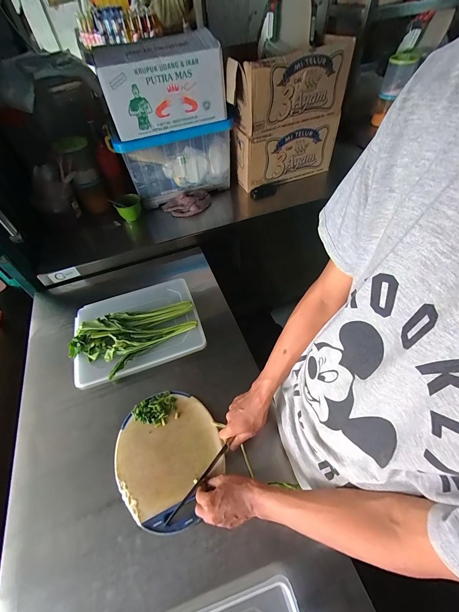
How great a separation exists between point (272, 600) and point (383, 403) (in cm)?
42.4

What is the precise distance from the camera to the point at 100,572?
0.477 m

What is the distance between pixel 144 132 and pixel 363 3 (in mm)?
1167

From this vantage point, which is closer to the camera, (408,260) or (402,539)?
(408,260)

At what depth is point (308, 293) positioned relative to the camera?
0.441 m

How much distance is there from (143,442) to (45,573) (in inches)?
9.97

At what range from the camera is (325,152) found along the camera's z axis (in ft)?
3.745

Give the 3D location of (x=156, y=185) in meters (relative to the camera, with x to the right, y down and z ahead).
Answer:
(-0.295, -0.485, 1.062)

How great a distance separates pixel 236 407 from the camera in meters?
0.545

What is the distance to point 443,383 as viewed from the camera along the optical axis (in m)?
0.207

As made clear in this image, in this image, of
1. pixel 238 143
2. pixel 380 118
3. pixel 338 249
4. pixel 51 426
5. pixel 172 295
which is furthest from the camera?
pixel 380 118

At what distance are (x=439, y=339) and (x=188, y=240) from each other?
911mm

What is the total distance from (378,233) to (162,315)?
24.19 inches

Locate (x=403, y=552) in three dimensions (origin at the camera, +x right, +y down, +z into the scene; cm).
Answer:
(17.1, 24.2, 26.0)

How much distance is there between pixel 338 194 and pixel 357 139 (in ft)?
4.616

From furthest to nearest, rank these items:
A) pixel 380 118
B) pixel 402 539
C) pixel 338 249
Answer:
pixel 380 118 → pixel 338 249 → pixel 402 539

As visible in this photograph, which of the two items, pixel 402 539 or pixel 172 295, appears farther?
pixel 172 295

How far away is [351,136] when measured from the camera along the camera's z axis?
141.6 cm

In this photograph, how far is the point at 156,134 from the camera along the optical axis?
90.2 centimetres

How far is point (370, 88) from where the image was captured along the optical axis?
4.264ft

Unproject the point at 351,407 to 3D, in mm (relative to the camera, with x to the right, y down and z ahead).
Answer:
(145, 120, 312)

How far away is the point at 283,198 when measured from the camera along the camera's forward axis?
1.189 metres
